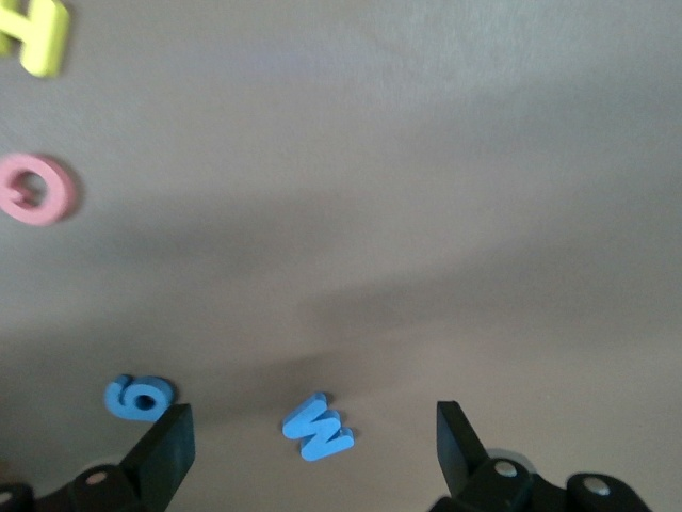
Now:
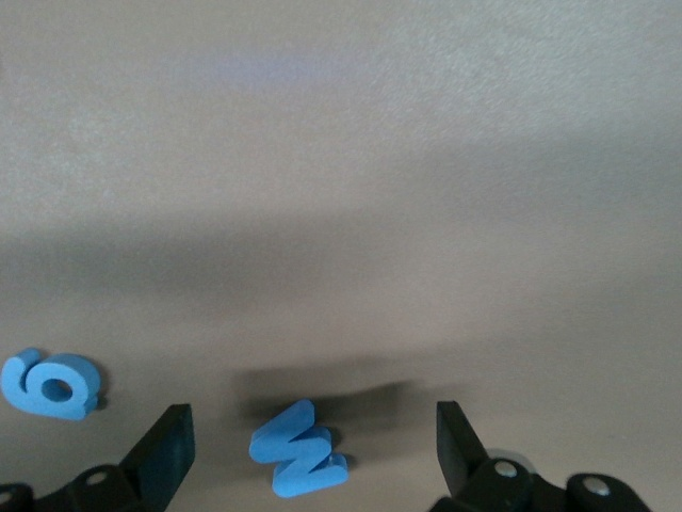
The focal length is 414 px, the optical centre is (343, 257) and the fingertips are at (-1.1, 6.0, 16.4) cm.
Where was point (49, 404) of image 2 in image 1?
[140, 412]
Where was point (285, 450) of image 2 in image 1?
[307, 428]
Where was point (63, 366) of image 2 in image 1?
[146, 385]
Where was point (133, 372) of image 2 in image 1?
[193, 383]
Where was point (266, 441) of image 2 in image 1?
[294, 423]
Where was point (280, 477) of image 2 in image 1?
[306, 447]
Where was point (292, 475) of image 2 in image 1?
[314, 445]
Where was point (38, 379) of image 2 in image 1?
[131, 396]
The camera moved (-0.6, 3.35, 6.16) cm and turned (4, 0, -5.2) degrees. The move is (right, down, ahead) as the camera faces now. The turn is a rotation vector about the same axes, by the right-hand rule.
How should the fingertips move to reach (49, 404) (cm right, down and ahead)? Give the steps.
In image 1: (140, 412)
Lens distortion: small
With the camera's turn undone = (140, 412) rotated by (-4, 0, 5.2) degrees = (119, 426)
Parallax in x = 119 - 49 = 70 px
Pixels from centre = 119 - 343 = -224 px
Depth = (focal length * move right - pixels from centre * move ahead) / parallax = (414 * (-0.6) - (-224) * 6.16) / 70 = (-248.4 - (-1379.84)) / 70 = 1131.44 / 70 = 16.2 cm
Right of the camera: about -11.7 cm
Down from the camera: about 5.8 cm
Offset = (right, down, depth) - fingertips = (-11.7, 5.8, 16.2) - (-1.1, 6.0, 16.4) = (-10.6, -0.2, -0.2) cm
Between the fingers? no
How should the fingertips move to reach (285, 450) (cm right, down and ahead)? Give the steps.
In image 1: (307, 428)
Lens distortion: small
With the camera's turn undone = (307, 428) rotated by (-4, 0, 5.2) degrees = (289, 459)
Parallax in y = 459 - 450 = 9 px, too small to triangulate
Estimated depth: about 16.7 cm
Right of the camera = (x - centre x) * depth / focal length = (285 - 343) * 16.7 / 414 = -2.3 cm
Down from the camera = (y - centre y) * depth / focal length = (450 - 257) * 16.7 / 414 = 7.8 cm
Offset = (right, down, depth) - fingertips = (-2.3, 7.8, 16.7) - (-1.1, 6.0, 16.4) = (-1.2, 1.8, 0.3) cm
Between the fingers? no
